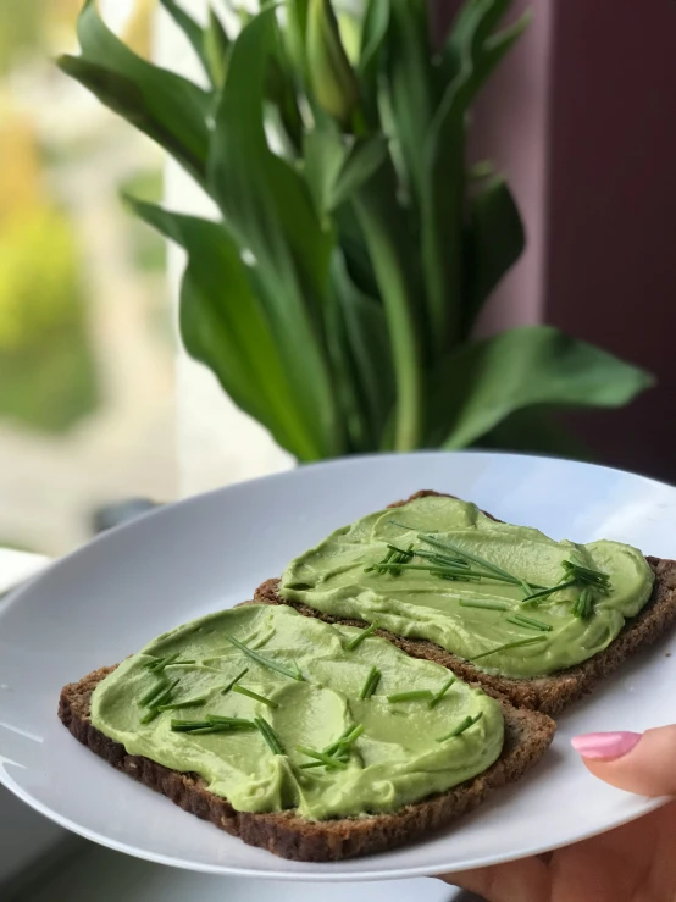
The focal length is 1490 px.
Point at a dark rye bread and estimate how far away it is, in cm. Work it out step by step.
Position in the image: (315, 831)
Opposite edges: (62, 721), (520, 776)
Span in pixels = sqrt((520 - 62)^2 + (776 - 721)^2) = 461 px
Physical span ≈ 11.0 cm
Depth = focal length * physical span / span in pixels = 1490 * 11.0 / 461 = 35.6 cm
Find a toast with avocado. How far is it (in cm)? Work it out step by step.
Position in the image: (300, 731)
Opposite edges: (62, 698), (535, 761)
Span in pixels = sqrt((535 - 62)^2 + (761 - 698)^2) = 477 px
Physical span ≈ 11.8 cm
Depth = focal length * physical span / span in pixels = 1490 * 11.8 / 477 = 36.9 cm
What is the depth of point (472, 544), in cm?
44.3
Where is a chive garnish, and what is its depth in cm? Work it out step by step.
Position in the image: (264, 659)
Opposite edges: (226, 637), (302, 679)
Span in pixels = sqrt((302 - 226)^2 + (679 - 637)^2) = 87 px
Physical span ≈ 2.3 cm
Depth = focal length * physical span / span in pixels = 1490 * 2.3 / 87 = 39.4 cm
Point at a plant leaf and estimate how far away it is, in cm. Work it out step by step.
Position in the image: (275, 227)
Opposite edges: (238, 37), (330, 454)
Span in pixels = sqrt((330 - 238)^2 + (454 - 37)^2) = 427 px
Physical span ≈ 15.5 cm
Depth = focal length * physical span / span in pixels = 1490 * 15.5 / 427 = 54.1 cm
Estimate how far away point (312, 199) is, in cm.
54.7
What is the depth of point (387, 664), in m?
0.39
